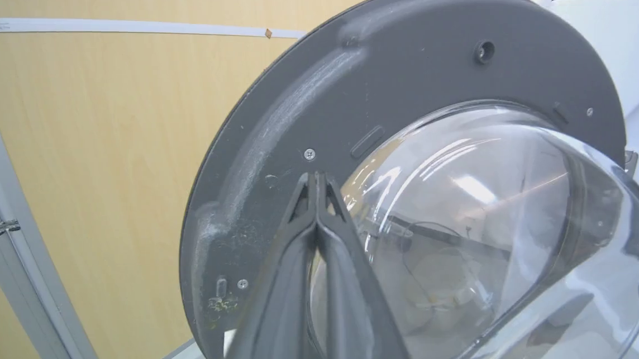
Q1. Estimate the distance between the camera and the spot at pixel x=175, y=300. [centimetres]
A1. ~61.4 centimetres

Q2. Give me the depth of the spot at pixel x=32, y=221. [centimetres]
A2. ~40.1 centimetres

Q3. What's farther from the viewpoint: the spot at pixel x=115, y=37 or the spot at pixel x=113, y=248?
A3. The spot at pixel x=113, y=248

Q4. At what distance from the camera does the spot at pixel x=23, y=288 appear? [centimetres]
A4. ~41.6 centimetres

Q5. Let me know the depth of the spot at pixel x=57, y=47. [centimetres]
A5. ~36.8 centimetres

